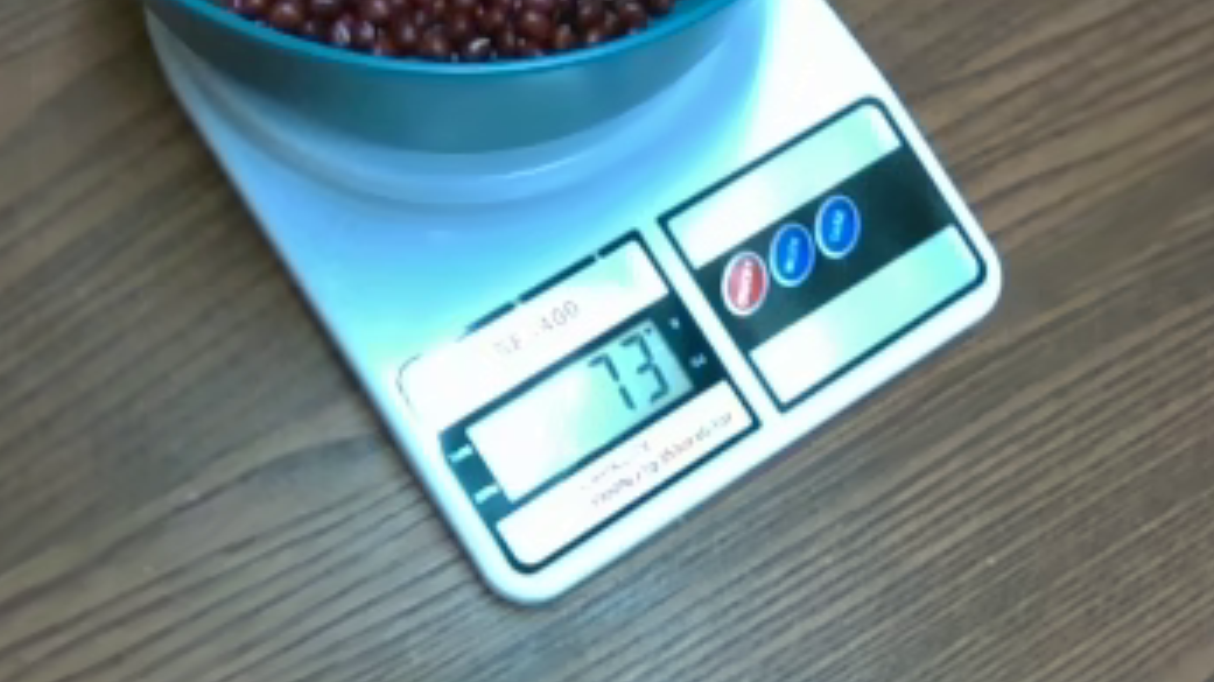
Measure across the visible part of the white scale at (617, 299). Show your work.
Physical size ≈ 15.1 cm
Endpoints: (327, 327), (829, 8)
Apparent size = √((829 − 327)² + (327 − 8)²) = 595 px
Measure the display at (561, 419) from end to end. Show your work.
Physical size ≈ 5.0 cm
Endpoints: (492, 463), (673, 350)
Apparent size = √((673 − 492)² + (463 − 350)²) = 213 px
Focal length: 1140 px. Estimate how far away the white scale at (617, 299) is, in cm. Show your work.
Depth = focal length × physical size / apparent size = 1140 × 15.1 / 595 = 28.9 cm
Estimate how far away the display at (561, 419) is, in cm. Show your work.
Depth = focal length × physical size / apparent size = 1140 × 5.0 / 213 = 26.8 cm
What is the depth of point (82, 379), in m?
0.271
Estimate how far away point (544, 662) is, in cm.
26.7
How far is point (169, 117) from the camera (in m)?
0.289
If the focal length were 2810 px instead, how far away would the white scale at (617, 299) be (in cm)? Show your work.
Depth = focal length × physical size / apparent size = 2810 × 15.1 / 595 = 71.3 cm
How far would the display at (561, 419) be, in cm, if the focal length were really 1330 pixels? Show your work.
Depth = focal length × physical size / apparent size = 1330 × 5.0 / 213 = 31.2 cm
